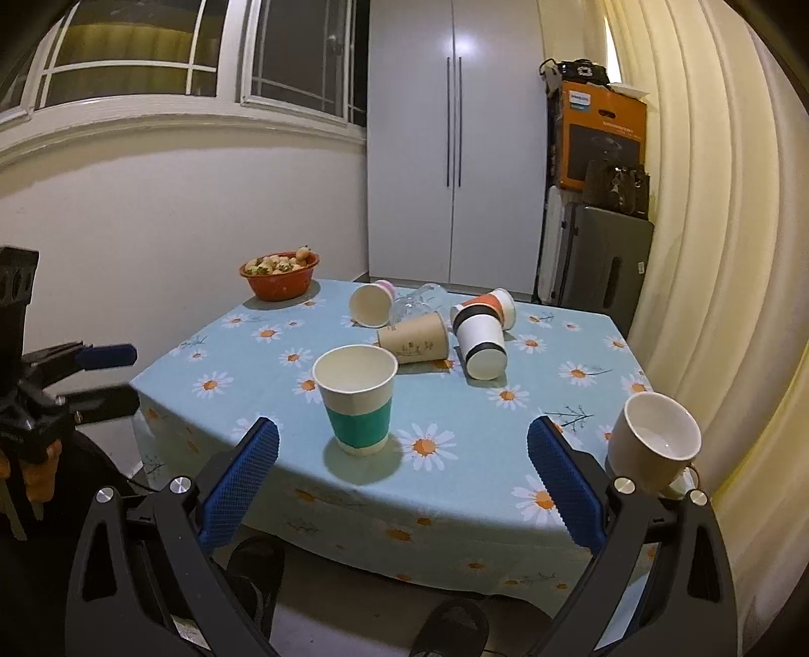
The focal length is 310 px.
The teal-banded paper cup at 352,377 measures 60 mm across.
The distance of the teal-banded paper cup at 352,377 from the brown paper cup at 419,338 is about 131 mm.
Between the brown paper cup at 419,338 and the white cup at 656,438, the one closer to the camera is the white cup.
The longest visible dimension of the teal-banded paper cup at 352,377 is 103 mm.
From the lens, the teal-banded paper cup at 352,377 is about 296 mm away.
